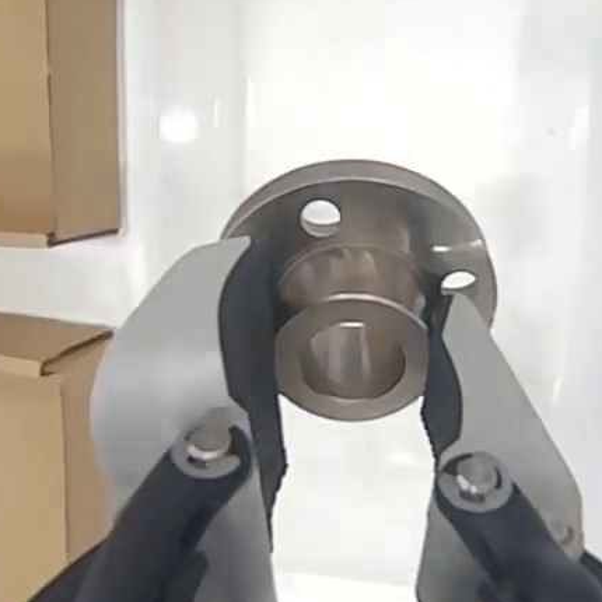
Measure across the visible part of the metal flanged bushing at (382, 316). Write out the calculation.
Real size ~ 4.7 cm
Edges: (328, 165), (412, 401)
Apparent size = sqrt((412 - 328)**2 + (401 - 165)**2) = 251 px
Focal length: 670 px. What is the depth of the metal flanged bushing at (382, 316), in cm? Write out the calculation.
Distance = focal length * real size / apparent size = 670 * 4.7 / 251 = 12.5 cm
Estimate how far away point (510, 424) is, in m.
0.099
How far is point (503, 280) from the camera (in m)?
0.342
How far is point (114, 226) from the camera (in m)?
0.366
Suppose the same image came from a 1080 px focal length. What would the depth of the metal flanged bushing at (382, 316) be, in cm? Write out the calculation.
Distance = focal length * real size / apparent size = 1080 * 4.7 / 251 = 20.2 cm
